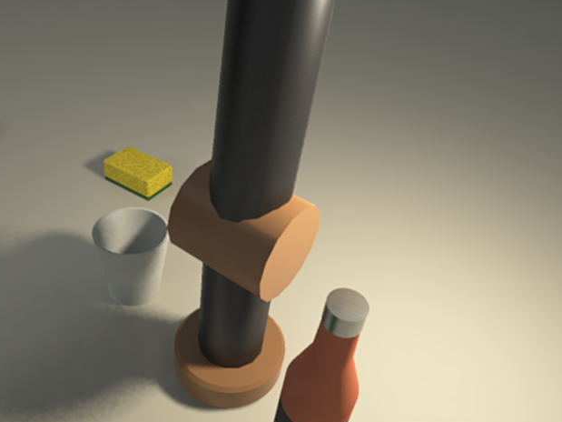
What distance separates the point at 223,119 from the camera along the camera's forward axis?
0.362m

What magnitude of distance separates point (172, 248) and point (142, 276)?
0.123 meters

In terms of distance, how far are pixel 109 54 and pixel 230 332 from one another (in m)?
0.904

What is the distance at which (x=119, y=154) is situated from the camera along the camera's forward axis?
78.5 cm

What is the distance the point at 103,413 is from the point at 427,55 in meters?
1.320

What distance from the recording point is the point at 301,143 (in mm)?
378

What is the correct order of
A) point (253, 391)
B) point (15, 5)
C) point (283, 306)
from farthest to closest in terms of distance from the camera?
point (15, 5), point (283, 306), point (253, 391)

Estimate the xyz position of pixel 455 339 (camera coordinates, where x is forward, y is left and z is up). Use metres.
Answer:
(0.633, -0.220, -0.162)

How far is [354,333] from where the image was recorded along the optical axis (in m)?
0.339

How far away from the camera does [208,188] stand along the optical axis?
1.365ft

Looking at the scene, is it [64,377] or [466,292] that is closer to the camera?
[64,377]

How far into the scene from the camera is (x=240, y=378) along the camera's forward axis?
50.8cm

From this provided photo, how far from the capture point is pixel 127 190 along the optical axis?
77.4 centimetres

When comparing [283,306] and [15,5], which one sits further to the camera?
[15,5]

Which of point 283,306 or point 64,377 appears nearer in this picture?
point 64,377

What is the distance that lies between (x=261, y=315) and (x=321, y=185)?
41.7 centimetres

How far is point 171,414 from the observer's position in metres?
0.505

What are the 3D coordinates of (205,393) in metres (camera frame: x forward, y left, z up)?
(0.505, 0.076, -0.183)

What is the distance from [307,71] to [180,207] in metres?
0.160

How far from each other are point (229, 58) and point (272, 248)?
0.467 feet

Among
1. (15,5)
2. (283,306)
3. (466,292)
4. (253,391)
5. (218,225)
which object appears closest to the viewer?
(218,225)

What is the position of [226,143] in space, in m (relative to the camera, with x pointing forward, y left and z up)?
(0.368, 0.040, 0.050)

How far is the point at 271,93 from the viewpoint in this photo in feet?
1.099
